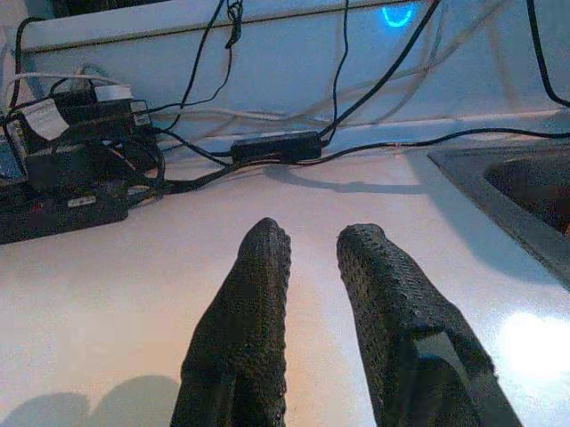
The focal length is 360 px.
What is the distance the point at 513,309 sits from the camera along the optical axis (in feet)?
0.566

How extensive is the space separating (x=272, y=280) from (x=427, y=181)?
35.2cm

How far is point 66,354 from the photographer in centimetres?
17.8

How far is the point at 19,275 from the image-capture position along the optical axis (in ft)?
0.885

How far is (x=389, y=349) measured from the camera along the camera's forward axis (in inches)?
2.48

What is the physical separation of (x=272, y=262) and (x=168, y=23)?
0.554m

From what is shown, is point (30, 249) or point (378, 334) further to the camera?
point (30, 249)

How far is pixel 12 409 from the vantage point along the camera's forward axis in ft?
0.496

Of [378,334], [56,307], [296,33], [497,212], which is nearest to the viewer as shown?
[378,334]

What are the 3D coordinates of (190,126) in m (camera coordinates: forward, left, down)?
(0.583, 0.163, -0.142)

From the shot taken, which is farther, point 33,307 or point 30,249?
point 30,249

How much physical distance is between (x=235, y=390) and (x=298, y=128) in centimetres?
53.2

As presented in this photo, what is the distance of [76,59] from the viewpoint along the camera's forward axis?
1.905ft

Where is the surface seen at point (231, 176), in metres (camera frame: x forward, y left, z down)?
(0.479, 0.079, -0.050)

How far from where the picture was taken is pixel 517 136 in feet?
1.656

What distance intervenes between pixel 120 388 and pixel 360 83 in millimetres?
492

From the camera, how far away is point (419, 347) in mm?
58

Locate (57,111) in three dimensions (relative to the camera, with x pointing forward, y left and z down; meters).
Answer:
(0.481, 0.317, -0.139)

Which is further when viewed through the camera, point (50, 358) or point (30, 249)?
point (30, 249)

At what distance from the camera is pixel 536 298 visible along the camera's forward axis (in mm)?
178

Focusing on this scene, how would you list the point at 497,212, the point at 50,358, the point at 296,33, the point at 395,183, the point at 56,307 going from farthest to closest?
the point at 296,33, the point at 395,183, the point at 497,212, the point at 56,307, the point at 50,358

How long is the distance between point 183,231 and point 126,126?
0.921ft

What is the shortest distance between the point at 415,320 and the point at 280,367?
0.083 ft
